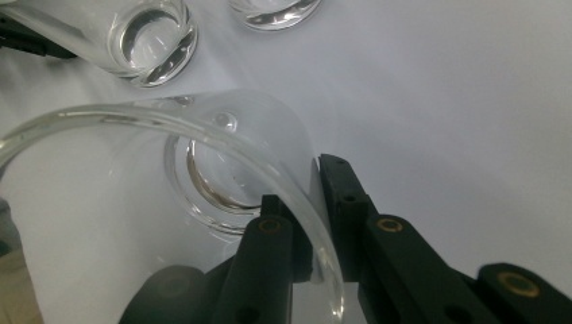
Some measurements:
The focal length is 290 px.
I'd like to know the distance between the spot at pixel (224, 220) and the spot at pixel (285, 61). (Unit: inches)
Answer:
Approx. 3.8 in.
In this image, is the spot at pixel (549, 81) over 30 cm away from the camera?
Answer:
No.
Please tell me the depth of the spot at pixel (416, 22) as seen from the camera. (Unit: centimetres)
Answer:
Approx. 16.0 cm.
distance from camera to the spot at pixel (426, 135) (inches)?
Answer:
Approx. 5.7 in.
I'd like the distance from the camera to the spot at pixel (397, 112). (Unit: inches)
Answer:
Approx. 6.0 in.
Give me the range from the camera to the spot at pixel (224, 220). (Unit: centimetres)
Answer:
Approx. 14.8 cm.
